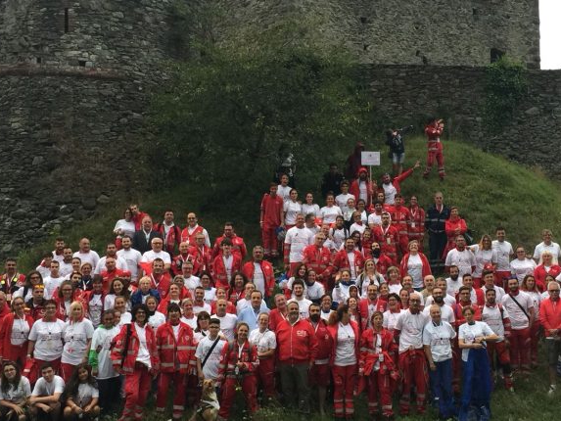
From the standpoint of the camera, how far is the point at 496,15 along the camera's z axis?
27.2 m

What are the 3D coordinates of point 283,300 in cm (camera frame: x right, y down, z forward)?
(4, 133, 1094)

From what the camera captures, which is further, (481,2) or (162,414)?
(481,2)

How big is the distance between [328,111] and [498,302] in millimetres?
6882

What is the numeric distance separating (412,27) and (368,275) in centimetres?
1540

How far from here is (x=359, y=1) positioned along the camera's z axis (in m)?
23.9

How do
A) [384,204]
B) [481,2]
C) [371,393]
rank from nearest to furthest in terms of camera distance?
[371,393] → [384,204] → [481,2]

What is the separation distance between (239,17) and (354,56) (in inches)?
151

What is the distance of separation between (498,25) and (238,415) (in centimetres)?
2129

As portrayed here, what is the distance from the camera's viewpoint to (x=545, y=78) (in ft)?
71.5

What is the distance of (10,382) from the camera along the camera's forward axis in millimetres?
10258

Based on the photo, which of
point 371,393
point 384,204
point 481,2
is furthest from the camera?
point 481,2

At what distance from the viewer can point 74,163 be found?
18.7 m

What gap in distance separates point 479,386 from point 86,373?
546 cm

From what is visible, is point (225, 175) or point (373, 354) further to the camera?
point (225, 175)

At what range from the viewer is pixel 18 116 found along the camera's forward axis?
1896 centimetres

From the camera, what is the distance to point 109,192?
744 inches

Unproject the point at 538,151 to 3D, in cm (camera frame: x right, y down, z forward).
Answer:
(763, -175, 2144)

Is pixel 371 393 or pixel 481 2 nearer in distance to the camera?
pixel 371 393

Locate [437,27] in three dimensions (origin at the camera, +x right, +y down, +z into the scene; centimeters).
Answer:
(553, -645, 2576)

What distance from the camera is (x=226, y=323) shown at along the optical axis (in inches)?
427

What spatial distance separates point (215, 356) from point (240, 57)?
8583mm

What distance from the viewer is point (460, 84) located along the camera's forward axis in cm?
2149
